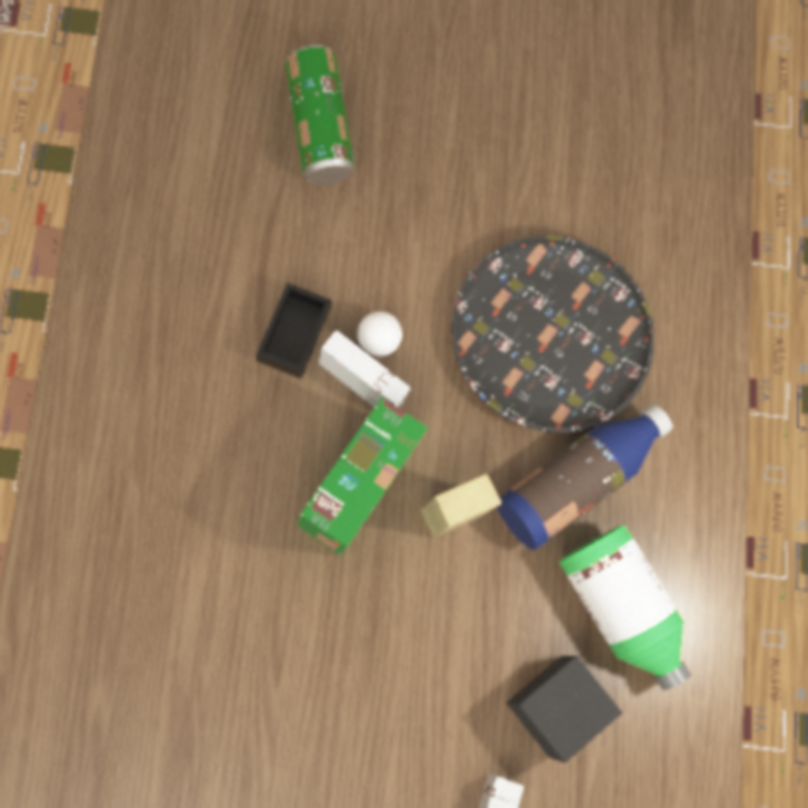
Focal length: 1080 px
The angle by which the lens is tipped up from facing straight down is 15 deg.
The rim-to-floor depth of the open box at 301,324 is 2.1 centimeters.
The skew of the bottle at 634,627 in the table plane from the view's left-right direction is 60 deg.
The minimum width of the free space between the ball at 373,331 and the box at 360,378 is 1.3 centimeters.
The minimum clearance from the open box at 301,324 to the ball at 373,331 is 3.3 centimeters.
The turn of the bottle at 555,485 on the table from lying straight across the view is 37 deg.
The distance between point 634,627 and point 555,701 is 9.6 centimeters.
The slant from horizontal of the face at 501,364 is 0 deg.
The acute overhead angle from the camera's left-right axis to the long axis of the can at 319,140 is 80 deg.
